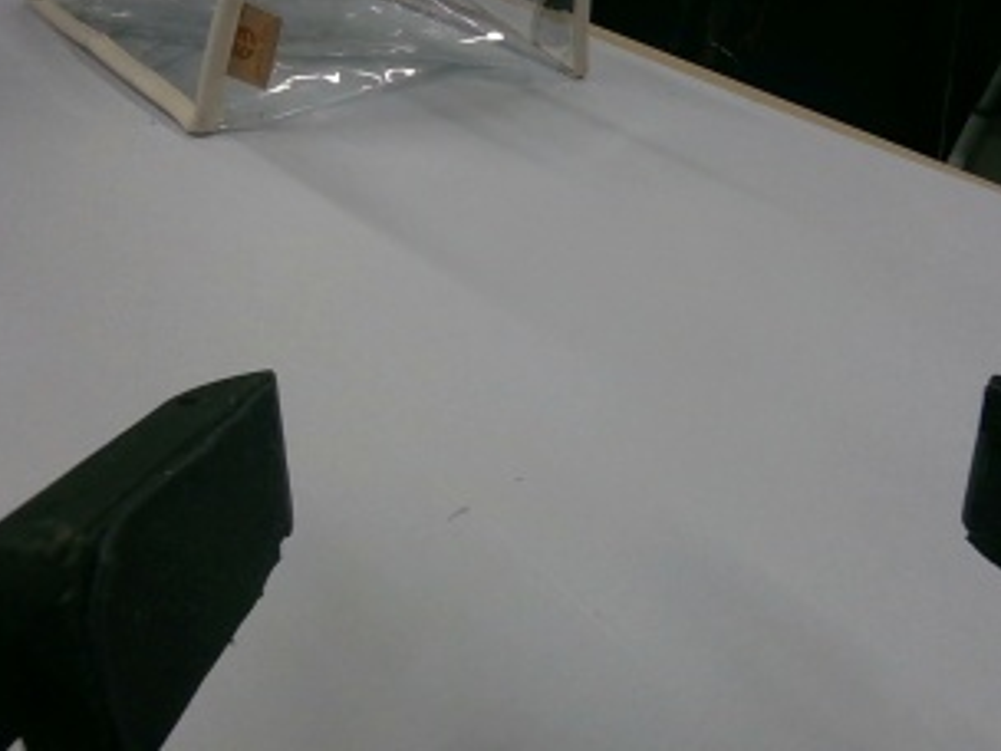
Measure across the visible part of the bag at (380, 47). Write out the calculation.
True size: about 27.4 cm
Opposite edges: (83, 47), (584, 47)
Size in pixels = 584 - 83 = 501 px
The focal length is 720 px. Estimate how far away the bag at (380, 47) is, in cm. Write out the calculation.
Distance from the camera = focal length * true size / size in pixels = 720 * 27.4 / 501 = 39.4 cm
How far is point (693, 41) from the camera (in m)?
1.775
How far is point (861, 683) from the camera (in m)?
0.158
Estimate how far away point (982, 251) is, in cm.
34.7
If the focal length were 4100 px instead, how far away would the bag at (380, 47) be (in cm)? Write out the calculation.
Distance from the camera = focal length * true size / size in pixels = 4100 * 27.4 / 501 = 224.2 cm
